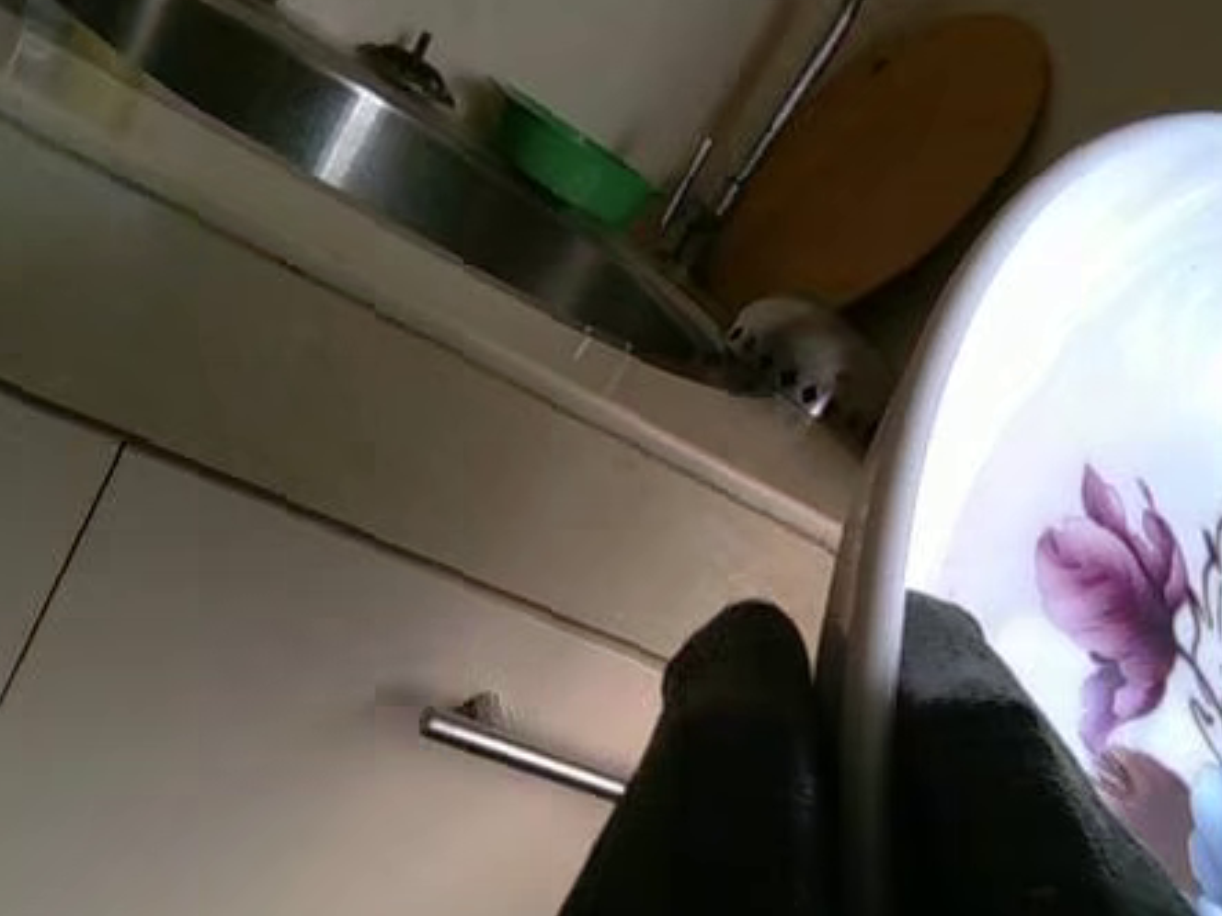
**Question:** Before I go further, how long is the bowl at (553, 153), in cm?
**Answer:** 12.2 cm

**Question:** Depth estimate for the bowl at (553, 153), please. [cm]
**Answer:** 78.9 cm

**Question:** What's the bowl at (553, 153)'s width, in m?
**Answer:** 0.046 m

